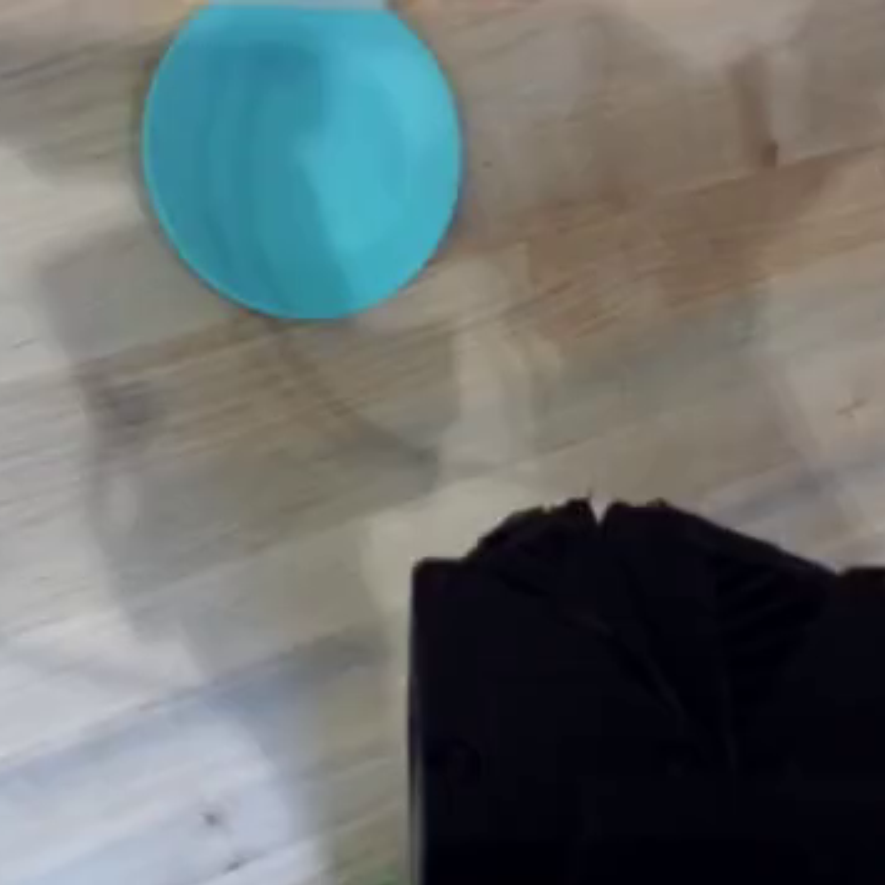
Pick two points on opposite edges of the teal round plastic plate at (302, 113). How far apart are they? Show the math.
Physical size ~ 11.4 cm
Edge pixels: (145, 161), (461, 161)
Size in the image = 461 - 145 = 316 px
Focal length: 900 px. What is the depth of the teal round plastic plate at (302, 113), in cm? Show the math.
Depth = focal length * physical size / size in the image = 900 * 11.4 / 316 = 32.5 cm
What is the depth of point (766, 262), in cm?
39.9
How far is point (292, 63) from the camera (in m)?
0.31
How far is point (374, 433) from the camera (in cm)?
36.2
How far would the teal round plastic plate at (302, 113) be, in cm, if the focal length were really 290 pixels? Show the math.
Depth = focal length * physical size / size in the image = 290 * 11.4 / 316 = 10.5 cm
